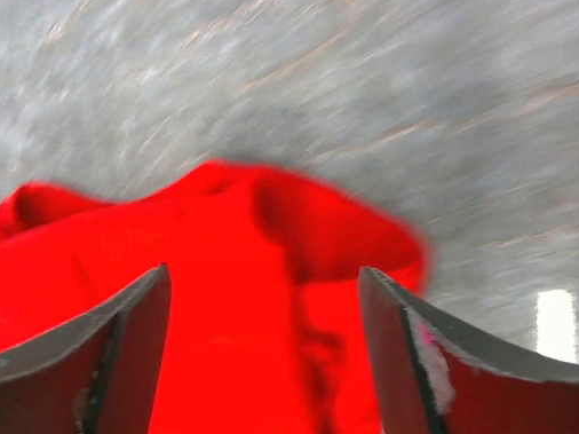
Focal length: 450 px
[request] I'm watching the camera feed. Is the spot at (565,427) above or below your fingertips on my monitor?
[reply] below
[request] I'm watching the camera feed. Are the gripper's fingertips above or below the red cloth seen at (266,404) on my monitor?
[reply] above
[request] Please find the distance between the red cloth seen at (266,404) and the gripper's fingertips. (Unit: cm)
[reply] 8.7 centimetres
